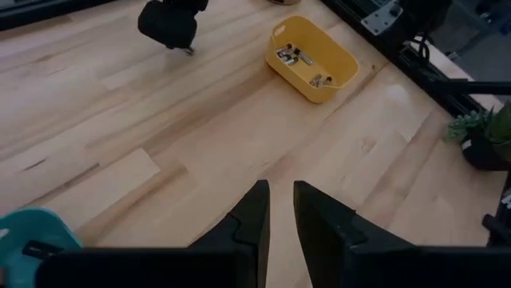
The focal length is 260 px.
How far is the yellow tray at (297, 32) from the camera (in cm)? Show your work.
Actual span ≈ 16.3 cm
Opposite edges: (274, 28), (342, 87)
Span in pixels = √((342 − 274)² + (87 − 28)²) = 90 px
Distance from the camera = focal length × actual span / span in pixels = 260 × 16.3 / 90 = 47.1 cm
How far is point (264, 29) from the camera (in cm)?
51.0
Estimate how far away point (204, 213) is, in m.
0.321
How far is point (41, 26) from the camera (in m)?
0.371
